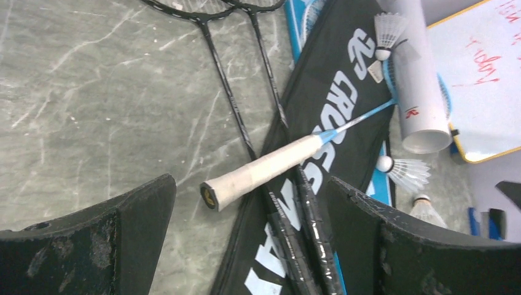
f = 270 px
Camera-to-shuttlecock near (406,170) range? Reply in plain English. Close to 42.5 cm.
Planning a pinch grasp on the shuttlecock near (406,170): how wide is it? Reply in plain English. 4.4 cm
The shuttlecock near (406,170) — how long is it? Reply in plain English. About 6.8 cm.
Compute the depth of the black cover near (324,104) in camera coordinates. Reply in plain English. Maybe 38.3 cm.
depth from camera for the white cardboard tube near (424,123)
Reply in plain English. Maybe 38.8 cm.
